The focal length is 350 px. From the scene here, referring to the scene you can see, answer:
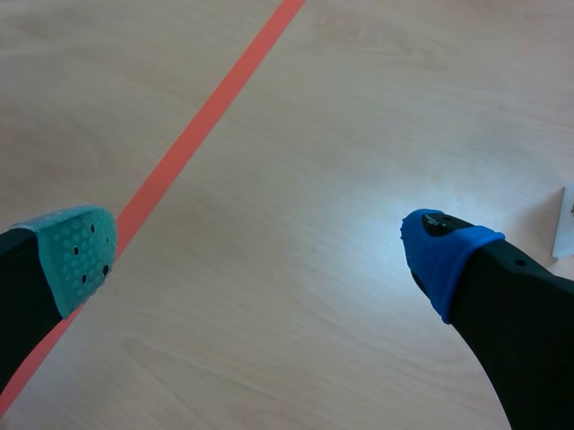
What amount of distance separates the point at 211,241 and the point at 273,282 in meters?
0.056

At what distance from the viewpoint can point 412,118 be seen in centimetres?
30.5

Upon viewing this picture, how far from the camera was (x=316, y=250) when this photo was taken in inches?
10.31

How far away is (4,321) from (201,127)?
0.249 metres

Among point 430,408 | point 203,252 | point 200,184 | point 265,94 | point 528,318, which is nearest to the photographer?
point 528,318

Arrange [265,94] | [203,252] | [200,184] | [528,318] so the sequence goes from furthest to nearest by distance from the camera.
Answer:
[265,94] > [200,184] > [203,252] > [528,318]

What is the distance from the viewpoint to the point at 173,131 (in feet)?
0.987

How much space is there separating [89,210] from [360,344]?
196 mm

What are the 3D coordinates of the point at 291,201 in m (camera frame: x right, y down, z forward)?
(-0.001, -0.010, 0.277)

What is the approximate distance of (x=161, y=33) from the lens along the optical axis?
0.344 meters

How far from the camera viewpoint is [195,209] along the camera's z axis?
0.274 m

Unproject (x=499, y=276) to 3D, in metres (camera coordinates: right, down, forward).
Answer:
(0.044, 0.013, 0.074)

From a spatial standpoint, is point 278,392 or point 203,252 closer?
point 278,392

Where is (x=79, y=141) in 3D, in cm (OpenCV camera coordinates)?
(-18.3, -6.1, 29.7)

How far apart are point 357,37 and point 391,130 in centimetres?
11.1

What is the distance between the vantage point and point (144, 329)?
241mm

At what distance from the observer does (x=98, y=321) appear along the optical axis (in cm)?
24.3

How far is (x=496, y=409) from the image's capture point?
0.728 ft

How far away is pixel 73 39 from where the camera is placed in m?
0.341

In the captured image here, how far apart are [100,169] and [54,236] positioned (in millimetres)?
232

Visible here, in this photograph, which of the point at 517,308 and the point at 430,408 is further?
the point at 430,408

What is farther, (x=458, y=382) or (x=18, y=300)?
(x=458, y=382)

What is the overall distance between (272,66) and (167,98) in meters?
0.100
